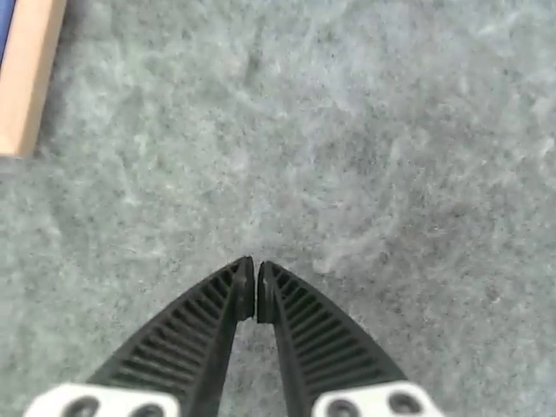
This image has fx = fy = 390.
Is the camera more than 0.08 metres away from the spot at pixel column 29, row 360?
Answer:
Yes
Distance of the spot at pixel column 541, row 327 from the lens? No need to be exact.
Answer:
0.15 metres.
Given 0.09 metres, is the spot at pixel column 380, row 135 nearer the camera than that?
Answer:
No
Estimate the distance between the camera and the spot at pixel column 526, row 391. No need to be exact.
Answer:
It's 0.15 metres away.
